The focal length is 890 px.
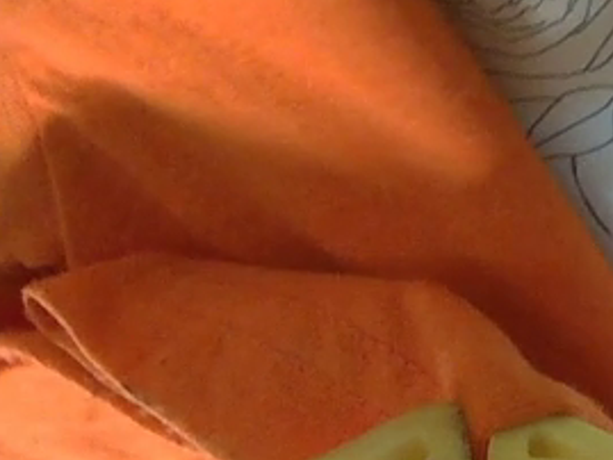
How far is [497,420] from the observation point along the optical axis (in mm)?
86

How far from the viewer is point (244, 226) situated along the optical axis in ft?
0.445

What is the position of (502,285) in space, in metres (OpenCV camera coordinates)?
(0.025, 0.007, 0.111)

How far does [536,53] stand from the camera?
9.7 cm

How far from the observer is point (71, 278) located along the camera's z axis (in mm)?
143

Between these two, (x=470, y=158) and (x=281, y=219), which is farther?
(x=281, y=219)

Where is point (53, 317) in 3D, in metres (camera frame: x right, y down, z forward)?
(-0.039, 0.013, 0.151)

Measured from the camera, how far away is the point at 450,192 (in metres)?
0.109

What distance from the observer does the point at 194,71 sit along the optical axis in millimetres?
123

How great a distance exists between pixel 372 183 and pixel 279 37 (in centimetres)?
2.2

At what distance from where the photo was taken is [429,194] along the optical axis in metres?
0.111

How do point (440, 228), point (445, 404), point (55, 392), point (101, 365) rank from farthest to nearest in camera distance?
point (55, 392) → point (101, 365) → point (440, 228) → point (445, 404)

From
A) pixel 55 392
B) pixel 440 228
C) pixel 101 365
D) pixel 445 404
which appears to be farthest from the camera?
pixel 55 392

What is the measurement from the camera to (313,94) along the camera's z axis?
11.2 centimetres

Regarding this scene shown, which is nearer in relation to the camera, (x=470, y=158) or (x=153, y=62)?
(x=470, y=158)

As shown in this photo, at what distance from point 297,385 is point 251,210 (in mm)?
28

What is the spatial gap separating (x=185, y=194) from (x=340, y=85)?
0.133ft

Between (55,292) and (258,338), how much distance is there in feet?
0.116

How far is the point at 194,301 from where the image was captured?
0.437 feet

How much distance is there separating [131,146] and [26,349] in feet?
0.145

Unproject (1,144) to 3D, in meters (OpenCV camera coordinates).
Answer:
(-0.051, -0.015, 0.161)

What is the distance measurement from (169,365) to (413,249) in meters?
0.038

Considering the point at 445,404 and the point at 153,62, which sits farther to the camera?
the point at 153,62
